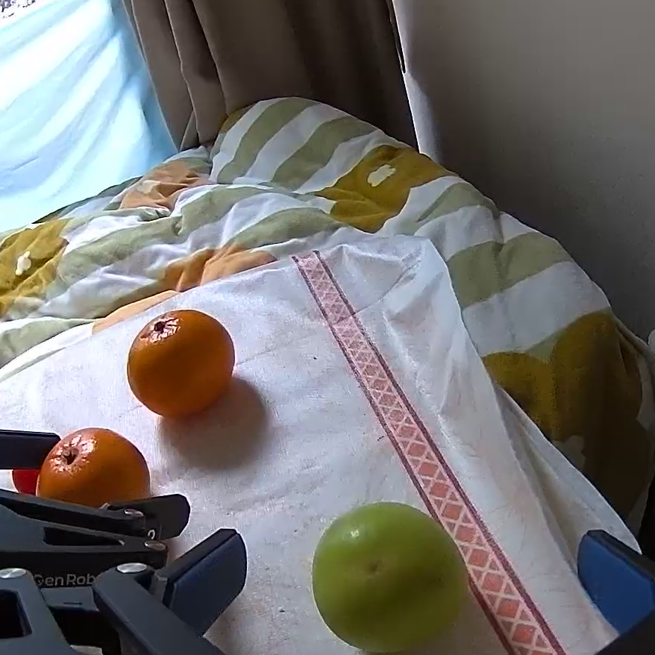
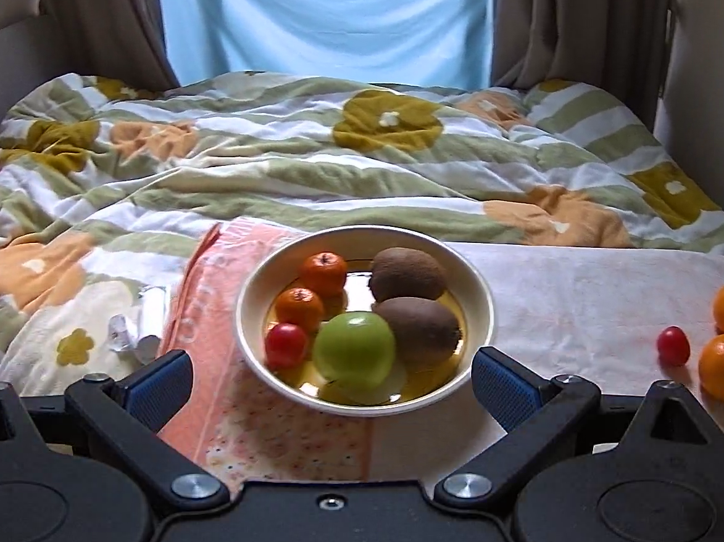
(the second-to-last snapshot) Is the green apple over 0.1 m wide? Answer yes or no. no
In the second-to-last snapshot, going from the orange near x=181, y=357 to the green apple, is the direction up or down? down
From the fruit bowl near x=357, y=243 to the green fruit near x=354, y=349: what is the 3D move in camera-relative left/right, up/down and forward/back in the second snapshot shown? left by 0.009 m, then down by 0.070 m, then back by 0.130 m
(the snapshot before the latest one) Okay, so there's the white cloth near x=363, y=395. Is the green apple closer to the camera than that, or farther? closer
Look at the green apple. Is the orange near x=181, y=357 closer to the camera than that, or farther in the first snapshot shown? farther
